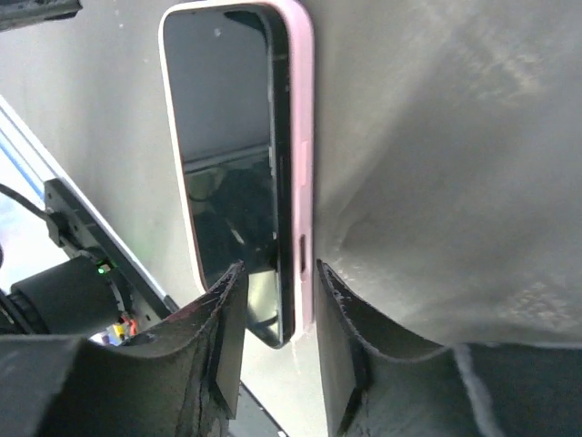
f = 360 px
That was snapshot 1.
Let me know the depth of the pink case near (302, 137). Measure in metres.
0.133 m.
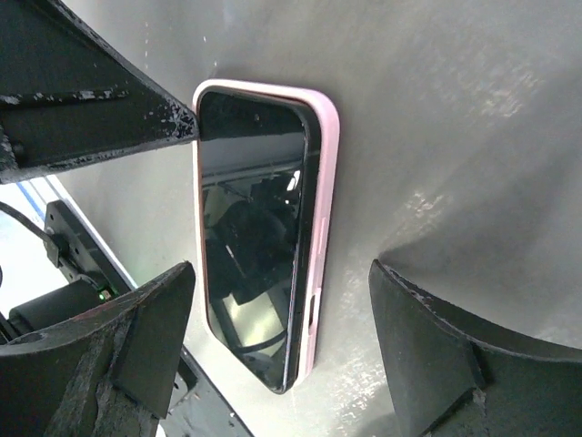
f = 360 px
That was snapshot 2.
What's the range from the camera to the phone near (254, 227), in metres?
0.161 m.
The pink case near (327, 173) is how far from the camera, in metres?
0.139 m.
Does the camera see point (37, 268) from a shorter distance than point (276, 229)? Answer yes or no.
No.
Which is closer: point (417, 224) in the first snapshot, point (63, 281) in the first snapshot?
Point (417, 224) in the first snapshot.
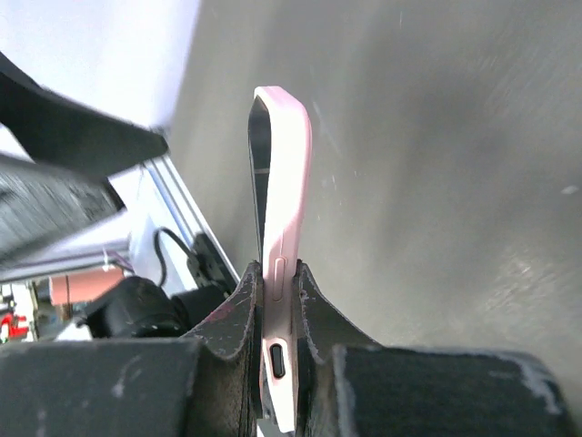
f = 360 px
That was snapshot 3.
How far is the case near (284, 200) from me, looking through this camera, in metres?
0.109 m.
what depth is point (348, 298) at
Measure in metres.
0.294 m.
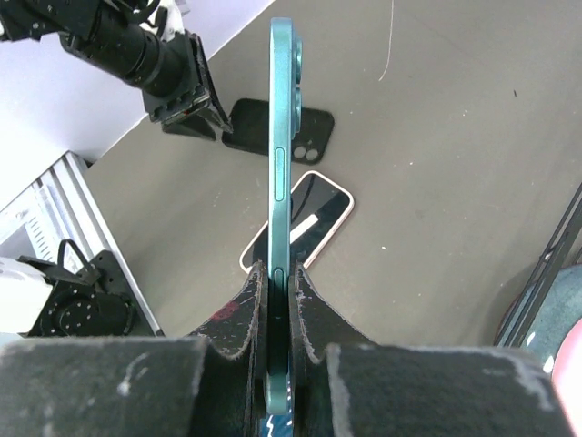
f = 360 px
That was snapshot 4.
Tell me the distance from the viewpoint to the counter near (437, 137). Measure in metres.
0.421 m.
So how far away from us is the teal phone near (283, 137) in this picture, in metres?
0.114 m.
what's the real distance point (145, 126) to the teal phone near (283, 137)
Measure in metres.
0.525 m.
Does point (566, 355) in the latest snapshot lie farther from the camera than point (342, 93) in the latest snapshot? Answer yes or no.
No.
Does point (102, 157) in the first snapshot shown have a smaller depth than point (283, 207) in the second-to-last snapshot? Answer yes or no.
No.
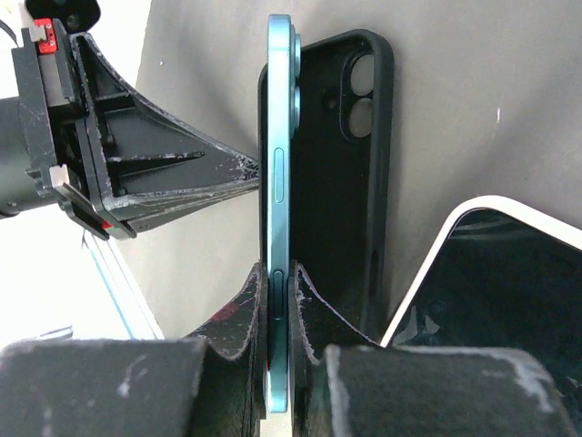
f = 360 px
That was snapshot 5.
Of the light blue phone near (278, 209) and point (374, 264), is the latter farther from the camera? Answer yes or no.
Yes.
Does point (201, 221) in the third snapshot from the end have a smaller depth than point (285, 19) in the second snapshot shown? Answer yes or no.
No.
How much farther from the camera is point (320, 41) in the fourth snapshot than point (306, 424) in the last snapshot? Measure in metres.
0.454 m.
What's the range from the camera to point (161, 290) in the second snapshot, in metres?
0.110 m.
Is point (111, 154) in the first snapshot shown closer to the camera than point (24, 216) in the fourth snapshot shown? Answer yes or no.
Yes.
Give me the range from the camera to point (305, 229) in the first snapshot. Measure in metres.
0.152 m.
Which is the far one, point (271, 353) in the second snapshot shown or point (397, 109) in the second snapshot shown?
Point (271, 353) in the second snapshot shown.
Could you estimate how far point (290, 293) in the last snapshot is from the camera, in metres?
0.108 m.
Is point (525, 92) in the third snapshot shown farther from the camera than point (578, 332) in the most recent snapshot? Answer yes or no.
Yes.
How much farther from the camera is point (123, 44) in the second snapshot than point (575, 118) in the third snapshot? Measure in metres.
0.031 m.
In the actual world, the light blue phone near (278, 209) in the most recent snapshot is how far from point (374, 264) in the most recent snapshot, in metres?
0.059 m.
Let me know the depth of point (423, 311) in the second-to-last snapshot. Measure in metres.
0.377 m.
